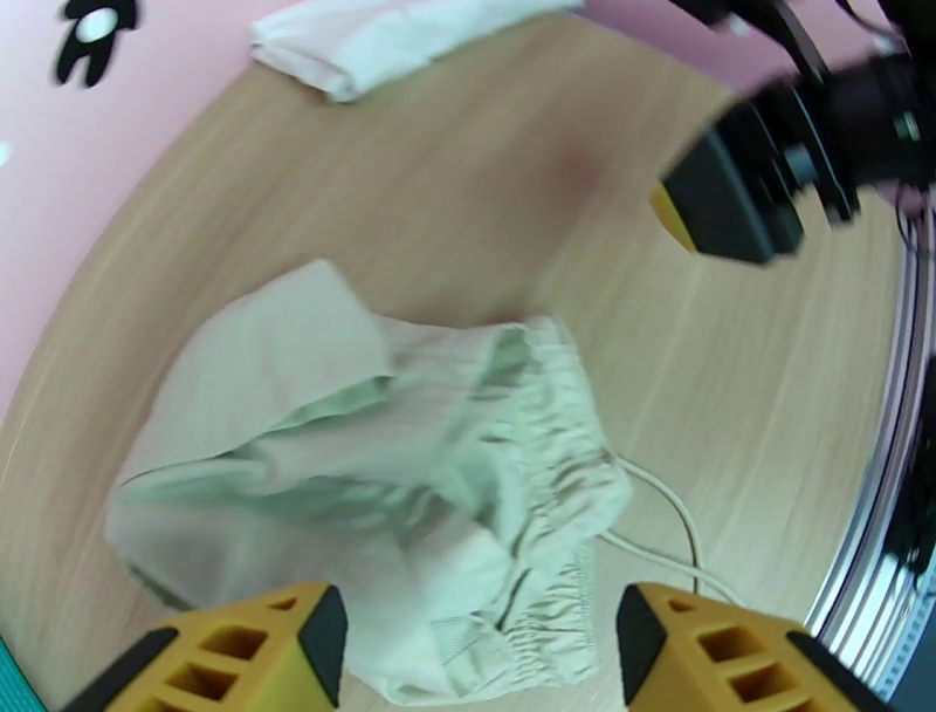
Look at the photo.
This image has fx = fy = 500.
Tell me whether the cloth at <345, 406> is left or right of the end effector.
Left.
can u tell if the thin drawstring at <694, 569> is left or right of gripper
Right.
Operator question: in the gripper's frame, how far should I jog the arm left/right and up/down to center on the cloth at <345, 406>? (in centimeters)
5.7 centimeters left and 2.6 centimeters down.
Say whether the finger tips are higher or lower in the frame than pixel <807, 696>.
Higher.
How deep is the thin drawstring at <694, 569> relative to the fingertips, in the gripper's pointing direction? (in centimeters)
Roughly 12.0 centimeters.
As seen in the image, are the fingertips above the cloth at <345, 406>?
No.
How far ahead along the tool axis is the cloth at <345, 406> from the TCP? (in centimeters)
Roughly 11.7 centimeters.
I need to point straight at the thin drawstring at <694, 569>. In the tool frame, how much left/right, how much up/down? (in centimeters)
13.7 centimeters right and 15.2 centimeters down.
